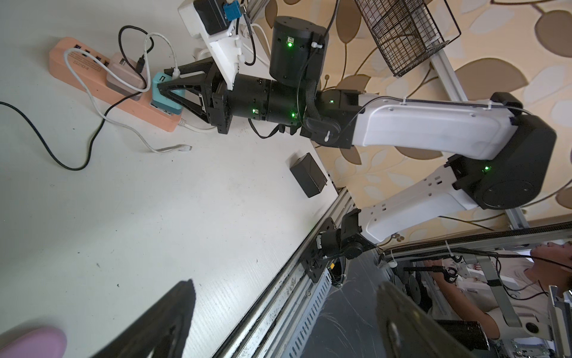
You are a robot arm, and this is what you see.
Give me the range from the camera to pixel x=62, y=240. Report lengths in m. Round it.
It's roughly 0.22 m from the lens.
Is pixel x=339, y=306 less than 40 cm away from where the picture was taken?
Nope
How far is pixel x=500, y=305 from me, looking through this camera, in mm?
Its depth is about 586 mm.
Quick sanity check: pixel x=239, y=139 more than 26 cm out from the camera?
Yep
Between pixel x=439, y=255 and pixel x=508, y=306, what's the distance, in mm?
I'd say 187 mm.
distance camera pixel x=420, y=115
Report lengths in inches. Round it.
The depth is 10 in.
